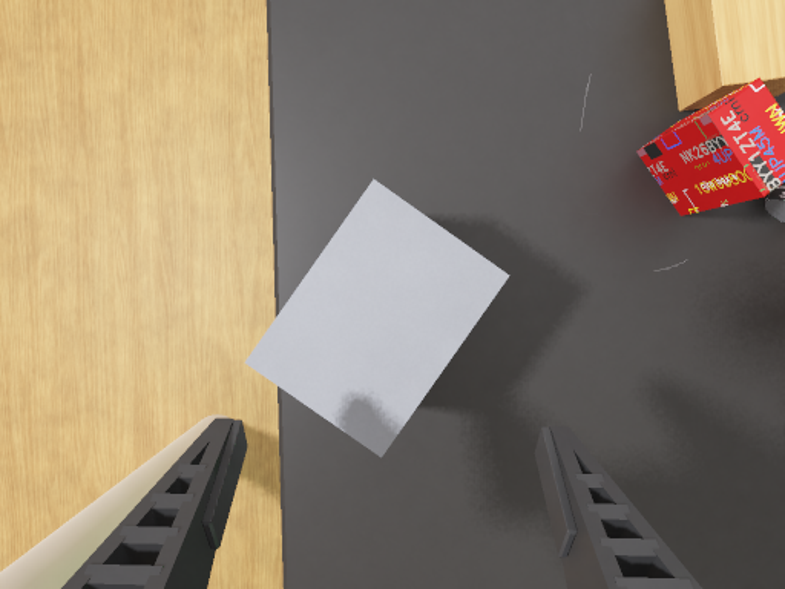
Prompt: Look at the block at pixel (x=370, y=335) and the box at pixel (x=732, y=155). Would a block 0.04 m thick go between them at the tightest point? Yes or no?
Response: yes

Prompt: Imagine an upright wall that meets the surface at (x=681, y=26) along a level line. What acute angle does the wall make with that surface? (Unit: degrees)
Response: 0 degrees

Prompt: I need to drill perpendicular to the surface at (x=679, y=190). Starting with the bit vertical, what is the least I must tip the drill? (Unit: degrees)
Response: 90 degrees

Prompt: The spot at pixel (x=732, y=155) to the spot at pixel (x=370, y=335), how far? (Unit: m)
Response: 0.13 m

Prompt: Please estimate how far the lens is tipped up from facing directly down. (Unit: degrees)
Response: 2 degrees

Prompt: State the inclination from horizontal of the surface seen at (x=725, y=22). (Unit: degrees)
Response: 0 degrees

